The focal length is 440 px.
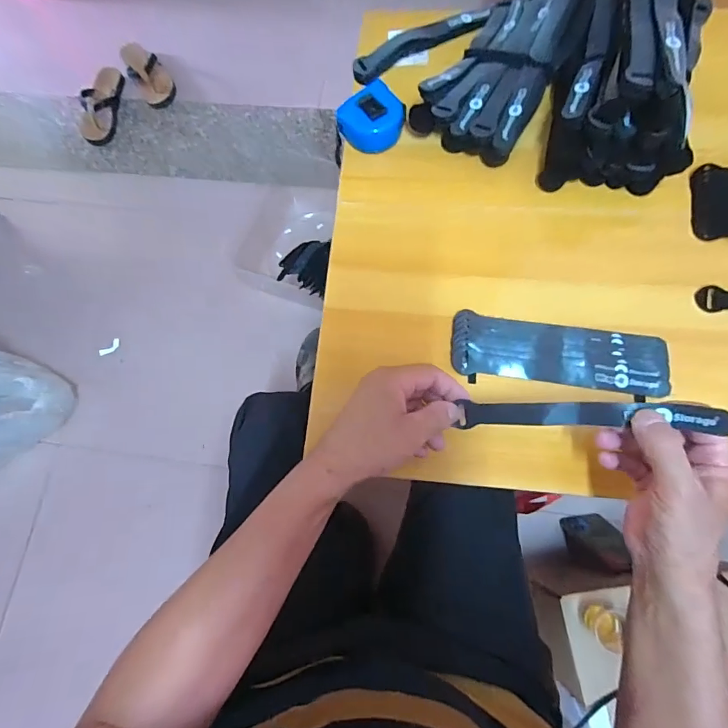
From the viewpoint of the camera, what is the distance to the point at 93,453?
95.7 centimetres

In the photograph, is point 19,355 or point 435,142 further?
point 19,355

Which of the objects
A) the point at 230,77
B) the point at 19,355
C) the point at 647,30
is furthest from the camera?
the point at 230,77

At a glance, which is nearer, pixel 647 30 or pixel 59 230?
pixel 647 30

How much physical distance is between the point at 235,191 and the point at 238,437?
2.696ft

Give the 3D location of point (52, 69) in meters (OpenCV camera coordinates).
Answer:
(-0.927, -0.875, 1.314)

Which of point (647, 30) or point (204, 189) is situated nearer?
point (647, 30)

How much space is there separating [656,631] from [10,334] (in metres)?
1.34

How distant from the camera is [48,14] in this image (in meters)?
1.36

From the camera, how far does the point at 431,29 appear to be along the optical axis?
54.8 centimetres

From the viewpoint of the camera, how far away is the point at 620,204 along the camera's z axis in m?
0.48

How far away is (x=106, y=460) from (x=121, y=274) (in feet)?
1.50

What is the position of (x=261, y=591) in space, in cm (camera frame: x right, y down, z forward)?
(-7.4, 16.5, 32.1)

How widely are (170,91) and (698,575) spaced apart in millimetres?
1465

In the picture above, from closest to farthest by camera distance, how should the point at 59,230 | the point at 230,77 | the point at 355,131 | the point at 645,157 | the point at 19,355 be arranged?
the point at 645,157 → the point at 355,131 → the point at 19,355 → the point at 59,230 → the point at 230,77

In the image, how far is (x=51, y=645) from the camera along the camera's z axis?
0.93m

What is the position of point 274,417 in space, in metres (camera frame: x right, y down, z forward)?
(-0.125, 0.075, 0.615)

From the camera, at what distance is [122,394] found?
1000 mm

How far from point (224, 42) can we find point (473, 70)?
126.4 centimetres

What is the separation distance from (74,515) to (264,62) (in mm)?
1365

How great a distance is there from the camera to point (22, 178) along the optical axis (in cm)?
116.8

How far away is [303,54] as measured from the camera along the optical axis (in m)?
1.36

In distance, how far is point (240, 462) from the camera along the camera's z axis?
1.910ft
